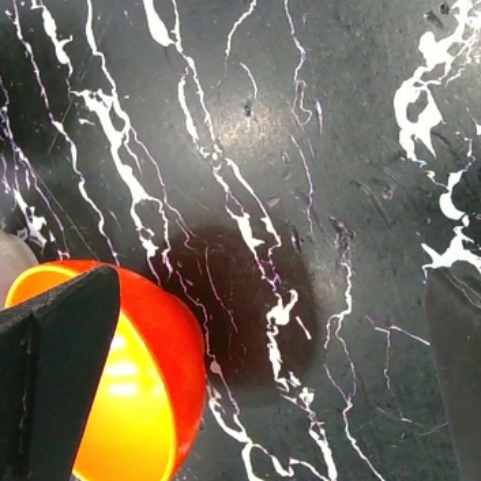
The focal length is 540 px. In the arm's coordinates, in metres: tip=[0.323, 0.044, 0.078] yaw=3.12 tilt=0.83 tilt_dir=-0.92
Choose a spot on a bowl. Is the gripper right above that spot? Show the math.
Bowl: at (146, 410)
Where the gripper would land: (371, 222)
Error right in the image ≈ -0.108 m
Error up in the image ≈ -0.109 m
Image right, in the arm's axes = (cos(yaw), sin(yaw)) = (cos(3.12), sin(3.12)) = (-1.000, 0.022)
Image up, in the arm's axes = (-sin(yaw), cos(yaw)) = (-0.022, -1.000)
Move = error right × image right + error up × image up = -0.108 × (-1.000, 0.022) + (-0.109) × (-0.022, -1.000) = (0.110, 0.107) m
New position = tip + move = (0.323, 0.044) + (0.110, 0.107) = (0.433, 0.151) m
Distance to move = √(0.110² + 0.107²) = 0.153 m
Lined up (within 0.02 m)? 0.153 ≥ 0.02, so no
